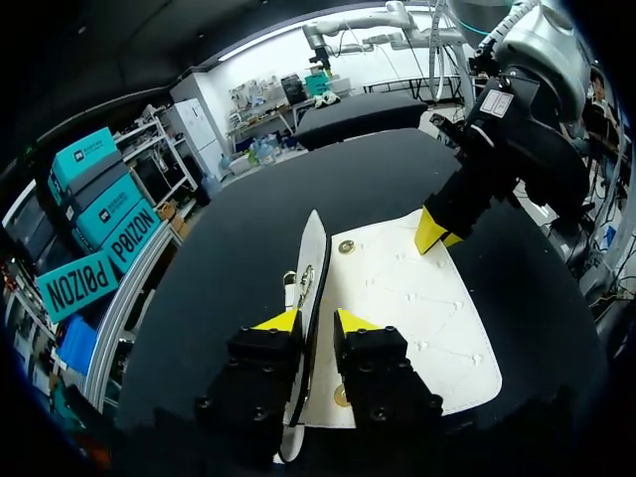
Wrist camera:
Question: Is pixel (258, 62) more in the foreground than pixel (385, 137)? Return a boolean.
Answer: False

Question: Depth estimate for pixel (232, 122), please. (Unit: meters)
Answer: 4.60 m

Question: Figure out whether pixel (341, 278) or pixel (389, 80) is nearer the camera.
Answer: Pixel (341, 278)

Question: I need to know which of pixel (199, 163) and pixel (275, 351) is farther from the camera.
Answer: Pixel (199, 163)

